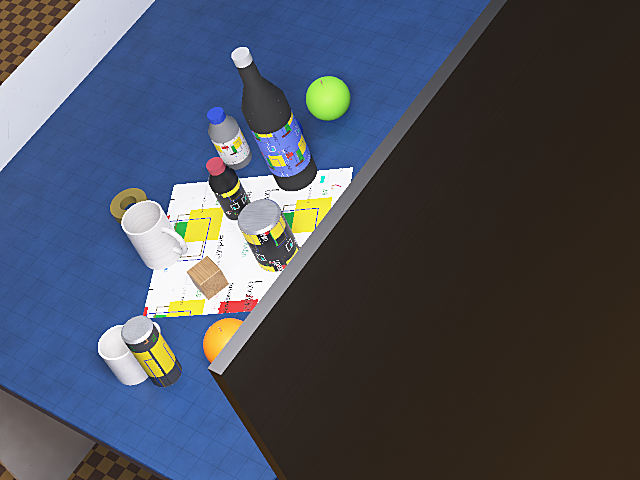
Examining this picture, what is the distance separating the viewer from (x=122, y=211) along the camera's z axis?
2515 mm

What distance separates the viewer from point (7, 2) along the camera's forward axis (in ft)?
14.17

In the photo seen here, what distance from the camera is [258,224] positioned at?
227.5 centimetres

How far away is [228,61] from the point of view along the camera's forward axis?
8.890 ft

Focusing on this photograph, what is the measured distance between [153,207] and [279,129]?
0.26 metres

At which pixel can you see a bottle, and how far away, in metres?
[274, 127], 2.329 metres

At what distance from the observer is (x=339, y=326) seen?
5.549ft

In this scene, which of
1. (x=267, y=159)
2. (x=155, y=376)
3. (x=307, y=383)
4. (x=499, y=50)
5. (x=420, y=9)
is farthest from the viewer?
(x=420, y=9)

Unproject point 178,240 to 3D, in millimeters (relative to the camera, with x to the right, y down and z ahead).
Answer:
(-236, 1, 2363)

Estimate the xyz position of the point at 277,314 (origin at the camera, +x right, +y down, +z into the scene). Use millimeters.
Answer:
(-47, 83, 1580)

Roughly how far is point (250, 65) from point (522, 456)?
757 millimetres

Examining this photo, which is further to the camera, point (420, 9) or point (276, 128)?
point (420, 9)

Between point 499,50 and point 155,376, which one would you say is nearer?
point 499,50

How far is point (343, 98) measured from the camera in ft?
8.15

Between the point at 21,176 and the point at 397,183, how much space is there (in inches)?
46.68

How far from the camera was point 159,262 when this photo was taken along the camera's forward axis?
7.917 feet

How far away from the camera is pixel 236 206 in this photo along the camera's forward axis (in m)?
2.42

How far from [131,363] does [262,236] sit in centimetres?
29.0
